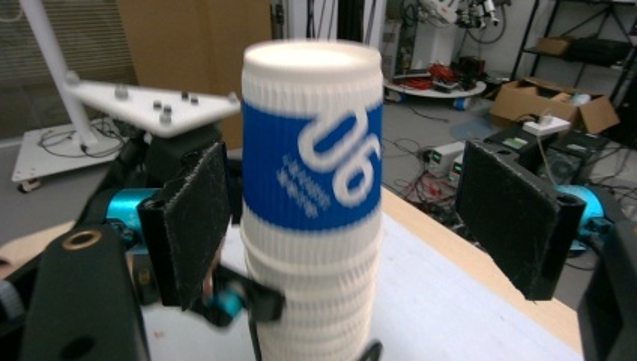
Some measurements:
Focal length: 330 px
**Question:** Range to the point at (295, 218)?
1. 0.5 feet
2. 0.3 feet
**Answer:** 1.

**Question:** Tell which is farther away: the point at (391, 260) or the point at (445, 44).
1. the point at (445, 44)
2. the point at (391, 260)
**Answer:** 1.

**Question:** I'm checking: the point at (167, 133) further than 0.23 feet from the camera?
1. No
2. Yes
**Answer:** 2.

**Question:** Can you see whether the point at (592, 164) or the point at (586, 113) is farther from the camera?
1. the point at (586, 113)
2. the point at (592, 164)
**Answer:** 1.

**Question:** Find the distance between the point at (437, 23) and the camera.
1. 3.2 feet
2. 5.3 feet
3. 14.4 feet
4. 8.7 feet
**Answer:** 4.

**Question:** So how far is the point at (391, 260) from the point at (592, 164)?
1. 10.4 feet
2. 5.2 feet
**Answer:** 2.

